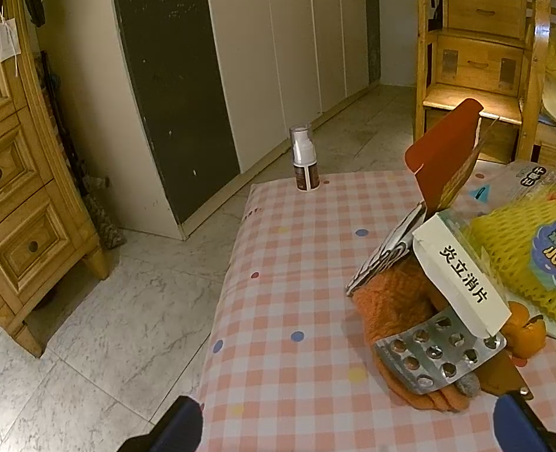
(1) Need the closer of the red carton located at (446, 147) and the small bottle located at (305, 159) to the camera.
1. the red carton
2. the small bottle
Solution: 1
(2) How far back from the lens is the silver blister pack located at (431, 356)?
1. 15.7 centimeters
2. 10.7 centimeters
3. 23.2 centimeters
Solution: 3
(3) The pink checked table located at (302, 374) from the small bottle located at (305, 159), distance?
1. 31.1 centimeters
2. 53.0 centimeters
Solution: 1
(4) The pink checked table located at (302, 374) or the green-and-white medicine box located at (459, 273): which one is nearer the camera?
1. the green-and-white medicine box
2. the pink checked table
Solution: 1
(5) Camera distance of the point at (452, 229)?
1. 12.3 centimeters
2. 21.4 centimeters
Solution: 2
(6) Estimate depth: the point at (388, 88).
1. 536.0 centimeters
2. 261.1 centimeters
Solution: 2
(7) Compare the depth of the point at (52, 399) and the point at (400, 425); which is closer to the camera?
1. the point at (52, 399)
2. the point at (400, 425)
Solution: 2
